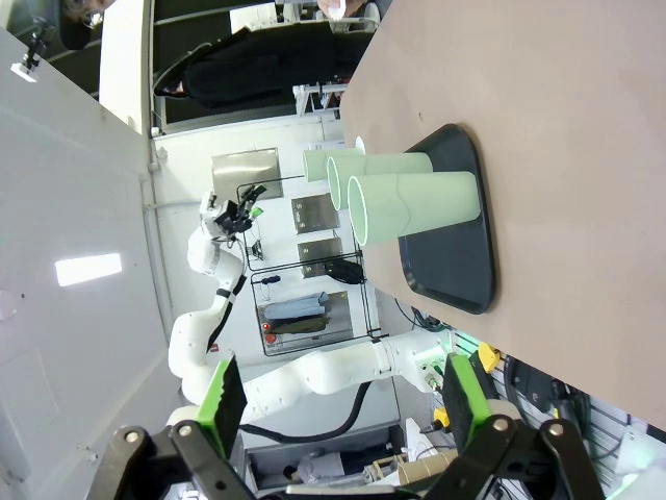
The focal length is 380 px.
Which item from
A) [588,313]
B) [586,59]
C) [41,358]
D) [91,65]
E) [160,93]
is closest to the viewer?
[586,59]

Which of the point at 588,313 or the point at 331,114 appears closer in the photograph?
the point at 588,313

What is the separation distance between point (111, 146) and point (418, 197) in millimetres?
3637

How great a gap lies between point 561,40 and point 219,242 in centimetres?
99.4

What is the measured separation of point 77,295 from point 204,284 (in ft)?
6.56

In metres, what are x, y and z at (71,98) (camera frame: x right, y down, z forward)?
(-2.115, -1.311, 2.280)

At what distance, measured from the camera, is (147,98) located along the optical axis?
3861mm

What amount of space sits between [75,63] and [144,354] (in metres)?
3.62

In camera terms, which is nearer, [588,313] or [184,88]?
[588,313]

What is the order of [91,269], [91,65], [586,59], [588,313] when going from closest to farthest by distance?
[586,59] → [588,313] → [91,269] → [91,65]

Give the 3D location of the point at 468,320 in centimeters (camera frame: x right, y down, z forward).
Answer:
(20.0, 8.7, 54.5)

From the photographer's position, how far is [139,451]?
89 mm

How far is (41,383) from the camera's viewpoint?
1618 millimetres

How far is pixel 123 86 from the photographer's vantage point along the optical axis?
356.8cm

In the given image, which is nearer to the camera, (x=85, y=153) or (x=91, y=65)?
(x=85, y=153)

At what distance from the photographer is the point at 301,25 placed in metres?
2.06

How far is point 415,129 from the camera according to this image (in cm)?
61.3

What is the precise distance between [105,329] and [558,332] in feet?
10.18

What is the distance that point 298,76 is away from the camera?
88.79 inches

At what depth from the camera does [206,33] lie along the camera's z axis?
3.97 meters

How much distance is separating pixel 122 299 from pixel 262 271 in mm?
1668

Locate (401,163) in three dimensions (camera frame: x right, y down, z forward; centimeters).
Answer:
(10.0, -15.4, 56.6)

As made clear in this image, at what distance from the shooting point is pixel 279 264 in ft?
14.12
